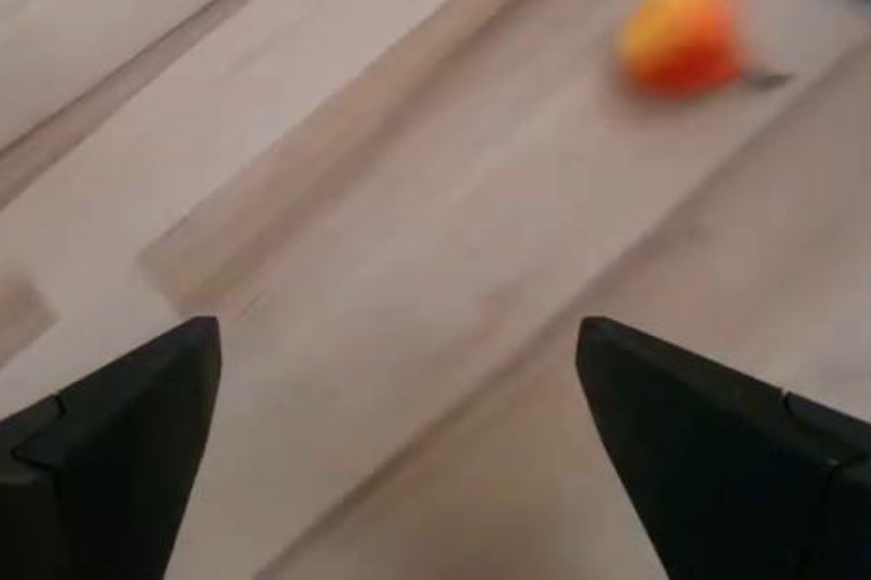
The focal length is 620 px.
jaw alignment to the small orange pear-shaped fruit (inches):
right 3, up 2
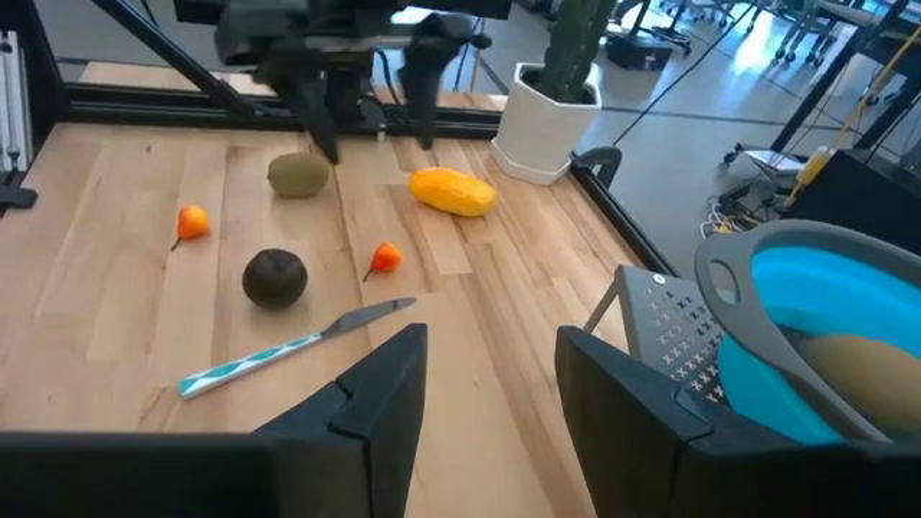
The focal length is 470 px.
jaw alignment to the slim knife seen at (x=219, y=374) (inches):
left 8, down 7
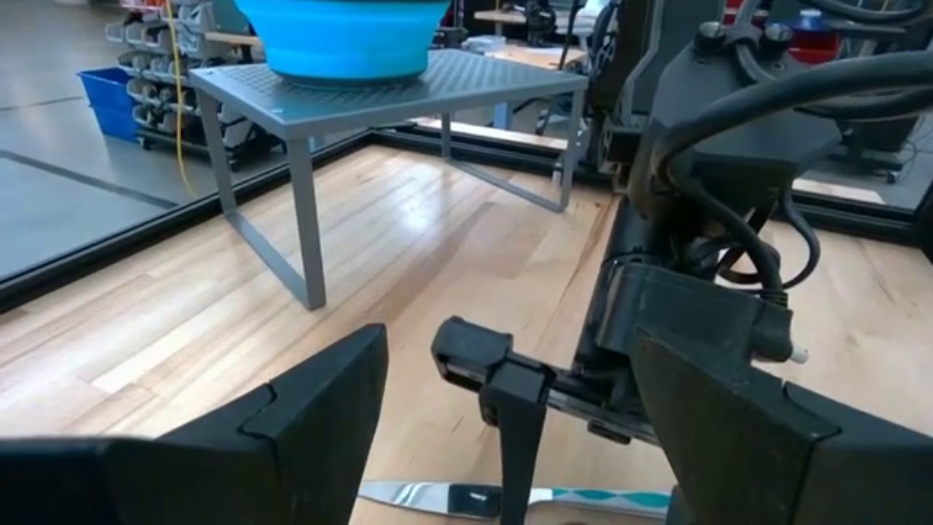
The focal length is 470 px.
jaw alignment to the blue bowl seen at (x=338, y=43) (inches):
left 4, up 4
